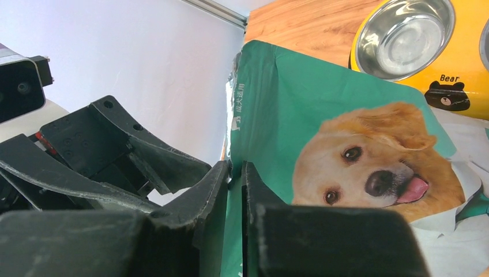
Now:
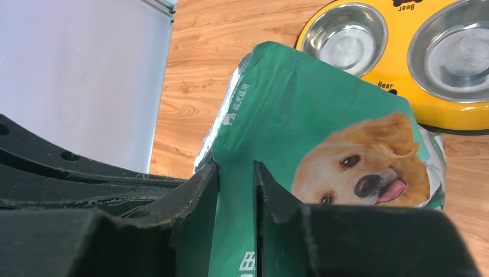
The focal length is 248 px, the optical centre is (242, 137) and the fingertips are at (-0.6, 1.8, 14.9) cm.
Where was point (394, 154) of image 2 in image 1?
[402, 146]
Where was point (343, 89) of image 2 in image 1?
[329, 78]
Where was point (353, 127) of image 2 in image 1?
[346, 116]
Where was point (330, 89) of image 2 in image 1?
[314, 78]
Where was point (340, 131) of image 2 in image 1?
[331, 120]
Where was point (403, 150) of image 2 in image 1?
[414, 143]
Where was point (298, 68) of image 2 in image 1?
[278, 60]
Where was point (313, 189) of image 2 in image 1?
[316, 183]
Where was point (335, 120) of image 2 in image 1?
[324, 109]
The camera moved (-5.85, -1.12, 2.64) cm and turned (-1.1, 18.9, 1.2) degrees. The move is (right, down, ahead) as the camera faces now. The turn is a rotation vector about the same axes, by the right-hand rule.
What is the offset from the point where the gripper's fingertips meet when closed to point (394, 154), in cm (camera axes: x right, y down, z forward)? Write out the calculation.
In image 1: (402, 146)
Lens distortion: small
Corrected for the turn = (402, 146) rotated by (1.1, -18.9, -1.2) degrees = (304, 138)
Disparity in x = 304 - 394 = -90 px
Pixels from centre = 304 - 242 = 62 px
Depth = (focal length * move right - pixels from centre * move ahead) / disparity = (248 * (-5.85) - 62 * 2.64) / (-90) = (-1450.8 - 163.68) / (-90) = -1614.48 / (-90) = 17.9 cm
Right of the camera = (x - centre x) * depth / focal length = (394 - 242) * 17.9 / 248 = 11.0 cm
Down from the camera = (y - centre y) * depth / focal length = (154 - 137) * 17.9 / 248 = 1.2 cm
Offset = (right, down, depth) - fingertips = (11.0, 1.2, 17.9) - (-0.6, 1.8, 14.9) = (11.6, -0.6, 3.0) cm
If I closed now, would that point be between the fingertips? no
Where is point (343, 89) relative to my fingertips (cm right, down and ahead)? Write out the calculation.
In image 1: (329, 78)
Lens distortion: small
Corrected for the turn = (329, 78) rotated by (1.1, -18.9, -1.2) degrees = (243, 75)
Disparity in x = 243 - 343 = -100 px
Pixels from centre = 243 - 242 = 1 px
Depth = (focal length * move right - pixels from centre * move ahead) / disparity = (248 * (-5.85) - 1 * 2.64) / (-100) = (-1450.8 - 2.64) / (-100) = -1453.44 / (-100) = 14.5 cm
Right of the camera = (x - centre x) * depth / focal length = (343 - 242) * 14.5 / 248 = 5.9 cm
Down from the camera = (y - centre y) * depth / focal length = (89 - 137) * 14.5 / 248 = -2.8 cm
Offset = (right, down, depth) - fingertips = (5.9, -2.8, 14.5) - (-0.6, 1.8, 14.9) = (6.5, -4.6, -0.4) cm
If I closed now, would that point be between the fingertips? no
